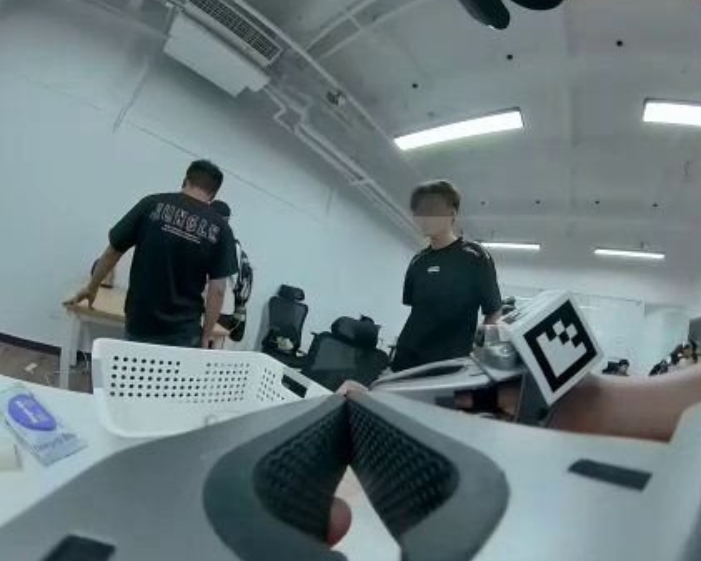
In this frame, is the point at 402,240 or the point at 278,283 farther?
the point at 402,240

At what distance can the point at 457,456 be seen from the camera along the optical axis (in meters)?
0.06

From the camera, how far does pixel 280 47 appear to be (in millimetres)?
1603

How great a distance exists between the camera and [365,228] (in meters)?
4.12

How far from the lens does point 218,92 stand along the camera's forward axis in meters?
2.12

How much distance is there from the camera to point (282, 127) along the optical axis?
9.096ft

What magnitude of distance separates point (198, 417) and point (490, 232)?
647.6cm

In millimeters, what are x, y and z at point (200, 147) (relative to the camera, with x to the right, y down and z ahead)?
(-1520, -1344, 2137)

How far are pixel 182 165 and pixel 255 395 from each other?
249.5 cm

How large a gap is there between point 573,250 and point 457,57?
4.87 meters

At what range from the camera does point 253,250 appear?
107.83 inches

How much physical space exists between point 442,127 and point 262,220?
212.8cm

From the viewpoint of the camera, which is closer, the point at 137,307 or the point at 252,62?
the point at 137,307

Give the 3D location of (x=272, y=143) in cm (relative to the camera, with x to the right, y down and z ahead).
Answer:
(-93.9, -163.9, 271.2)

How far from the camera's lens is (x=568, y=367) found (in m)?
0.15

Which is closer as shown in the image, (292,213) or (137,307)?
(137,307)

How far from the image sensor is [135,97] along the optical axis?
1.56 meters
